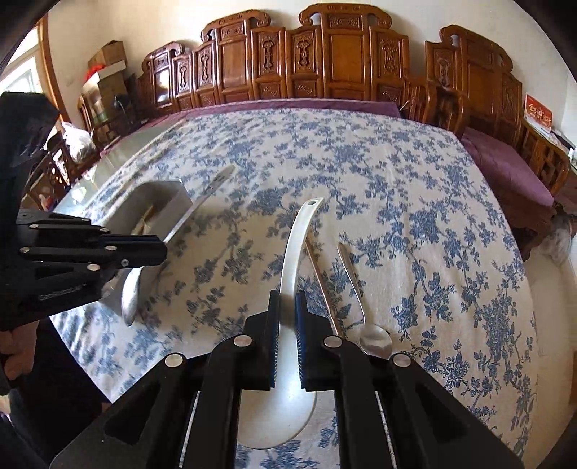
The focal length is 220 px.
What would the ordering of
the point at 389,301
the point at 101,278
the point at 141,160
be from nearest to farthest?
1. the point at 101,278
2. the point at 389,301
3. the point at 141,160

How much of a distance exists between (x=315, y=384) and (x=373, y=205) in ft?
0.906

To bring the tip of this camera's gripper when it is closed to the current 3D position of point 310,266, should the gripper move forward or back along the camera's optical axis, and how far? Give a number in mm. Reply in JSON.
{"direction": "forward", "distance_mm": 115}

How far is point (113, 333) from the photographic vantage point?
0.203m

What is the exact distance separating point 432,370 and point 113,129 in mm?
2179

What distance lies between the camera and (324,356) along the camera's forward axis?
74 millimetres

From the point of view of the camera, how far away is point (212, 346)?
0.195m

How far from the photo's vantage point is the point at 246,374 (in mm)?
65

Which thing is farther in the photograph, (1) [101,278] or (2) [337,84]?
(2) [337,84]

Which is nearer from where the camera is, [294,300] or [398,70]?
[294,300]

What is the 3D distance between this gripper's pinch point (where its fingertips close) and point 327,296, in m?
0.099

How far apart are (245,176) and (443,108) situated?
82.9 centimetres

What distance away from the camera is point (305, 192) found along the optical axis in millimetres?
328

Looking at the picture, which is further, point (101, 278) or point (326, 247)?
point (326, 247)

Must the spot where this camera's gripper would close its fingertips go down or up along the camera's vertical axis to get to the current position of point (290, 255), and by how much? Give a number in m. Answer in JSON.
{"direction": "up", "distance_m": 0.029}

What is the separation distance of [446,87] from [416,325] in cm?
86.2

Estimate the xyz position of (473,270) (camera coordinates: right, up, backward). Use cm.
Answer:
(23.7, -3.5, -20.8)

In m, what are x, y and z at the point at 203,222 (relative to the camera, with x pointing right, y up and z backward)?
(-0.122, 0.032, -0.310)

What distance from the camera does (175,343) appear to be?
0.198 metres

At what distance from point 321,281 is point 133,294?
17.8cm

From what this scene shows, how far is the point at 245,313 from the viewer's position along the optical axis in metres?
0.216

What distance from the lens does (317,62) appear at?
93.3 centimetres

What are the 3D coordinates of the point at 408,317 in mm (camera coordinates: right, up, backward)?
(122, -74, -190)

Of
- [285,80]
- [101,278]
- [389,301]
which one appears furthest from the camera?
[285,80]

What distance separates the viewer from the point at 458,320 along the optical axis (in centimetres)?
17.6

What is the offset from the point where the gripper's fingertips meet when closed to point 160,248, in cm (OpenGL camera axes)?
(-9.4, 3.3, -1.6)
